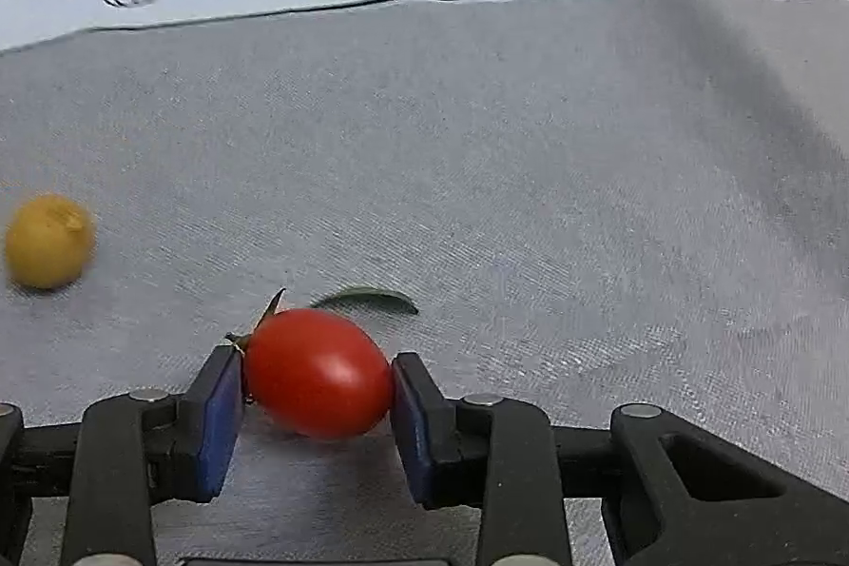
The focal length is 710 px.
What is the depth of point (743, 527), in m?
0.057
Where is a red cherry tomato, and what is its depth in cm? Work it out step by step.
Location: (317, 371)
Edges: (317, 310), (317, 438)
Apparent span = 438 - 310 = 128 px
Real span ~ 2.5 cm
Distance from the camera = focal length * real span / apparent span = 710 * 2.5 / 128 = 13.9 cm
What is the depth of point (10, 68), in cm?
29.3
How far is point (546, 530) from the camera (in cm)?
6.4
